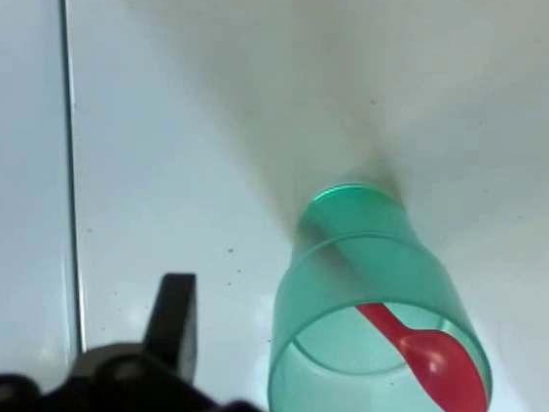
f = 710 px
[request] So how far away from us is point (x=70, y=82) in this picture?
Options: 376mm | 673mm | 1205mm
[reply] 376mm
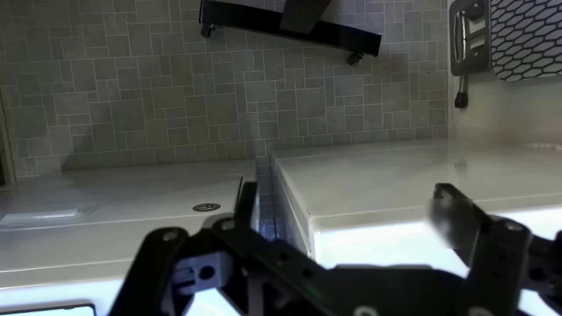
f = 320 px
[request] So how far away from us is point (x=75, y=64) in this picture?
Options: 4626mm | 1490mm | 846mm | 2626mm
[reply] 846mm
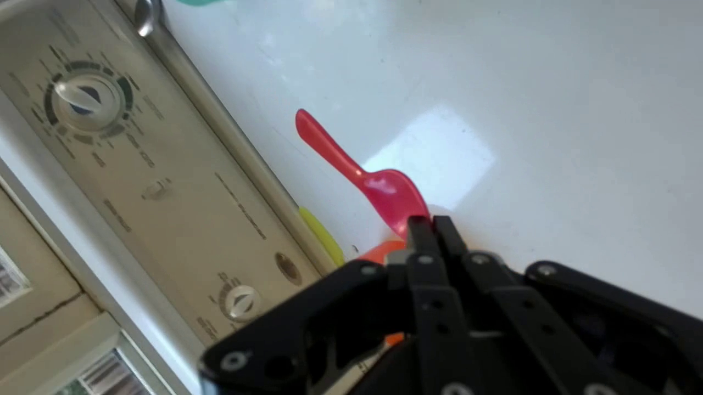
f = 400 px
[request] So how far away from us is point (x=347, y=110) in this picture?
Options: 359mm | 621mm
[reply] 359mm
